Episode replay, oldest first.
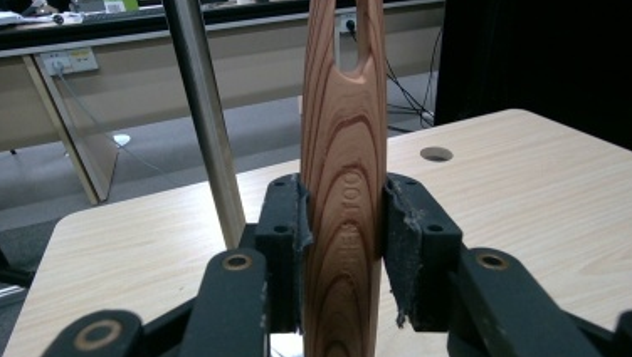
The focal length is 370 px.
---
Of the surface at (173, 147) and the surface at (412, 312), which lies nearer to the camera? The surface at (412, 312).
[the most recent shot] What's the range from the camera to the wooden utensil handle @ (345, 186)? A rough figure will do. ~4 inches.
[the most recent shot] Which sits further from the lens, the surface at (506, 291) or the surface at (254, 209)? The surface at (254, 209).
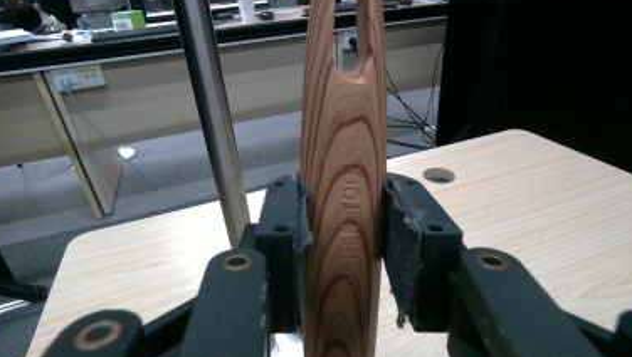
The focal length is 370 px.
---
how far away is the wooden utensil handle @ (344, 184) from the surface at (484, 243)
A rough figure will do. ~16 inches.
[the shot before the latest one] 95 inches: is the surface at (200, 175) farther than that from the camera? No.
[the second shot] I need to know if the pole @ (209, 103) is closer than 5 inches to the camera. No.
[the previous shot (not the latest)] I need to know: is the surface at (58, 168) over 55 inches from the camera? Yes.
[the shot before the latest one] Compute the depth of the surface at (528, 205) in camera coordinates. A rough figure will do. ~18 inches.
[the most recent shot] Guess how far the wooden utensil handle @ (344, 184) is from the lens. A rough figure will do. ~4 inches.
